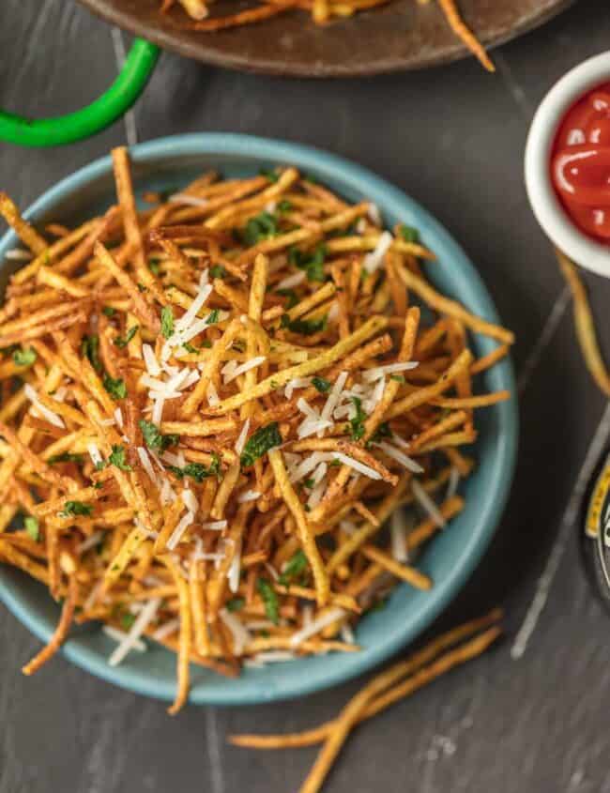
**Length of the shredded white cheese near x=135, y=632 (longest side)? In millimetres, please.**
29 mm

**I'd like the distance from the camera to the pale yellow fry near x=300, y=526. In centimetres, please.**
51.5 cm

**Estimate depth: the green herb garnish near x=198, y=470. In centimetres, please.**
51.4 cm

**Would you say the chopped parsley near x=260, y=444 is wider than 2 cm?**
nope

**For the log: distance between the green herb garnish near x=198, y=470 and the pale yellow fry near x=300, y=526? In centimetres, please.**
3.6 cm

